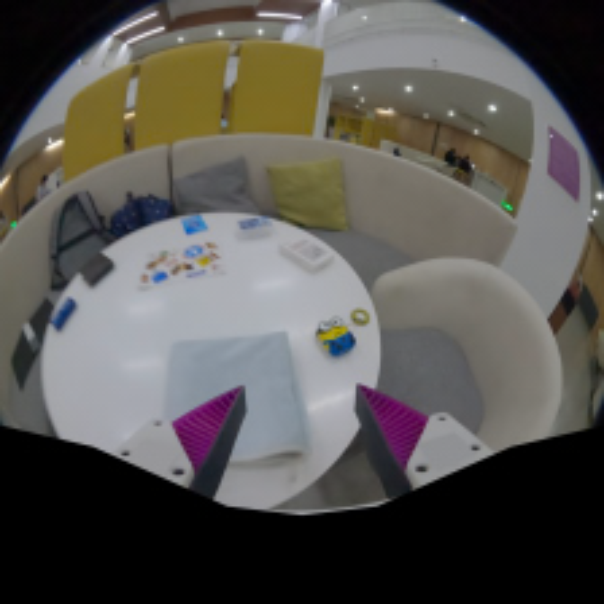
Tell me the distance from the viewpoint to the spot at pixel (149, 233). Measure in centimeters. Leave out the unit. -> 61.1
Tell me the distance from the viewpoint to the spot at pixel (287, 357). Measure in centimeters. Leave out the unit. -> 35.6
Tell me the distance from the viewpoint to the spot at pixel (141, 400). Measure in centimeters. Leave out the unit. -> 27.2
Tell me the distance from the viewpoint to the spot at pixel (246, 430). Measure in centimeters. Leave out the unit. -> 26.9
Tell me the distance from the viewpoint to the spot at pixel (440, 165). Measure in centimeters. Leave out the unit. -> 475.4
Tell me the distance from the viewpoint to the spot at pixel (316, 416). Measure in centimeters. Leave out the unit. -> 30.8
